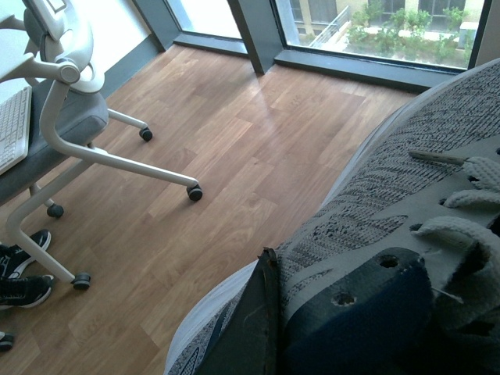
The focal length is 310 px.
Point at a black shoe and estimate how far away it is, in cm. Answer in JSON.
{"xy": [35, 291], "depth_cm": 95.7}
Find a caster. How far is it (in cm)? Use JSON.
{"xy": [195, 193], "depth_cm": 99.1}
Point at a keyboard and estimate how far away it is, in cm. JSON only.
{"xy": [18, 116], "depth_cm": 81.9}
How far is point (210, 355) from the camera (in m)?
0.06
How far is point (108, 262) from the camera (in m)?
0.96
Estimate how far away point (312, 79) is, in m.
1.21
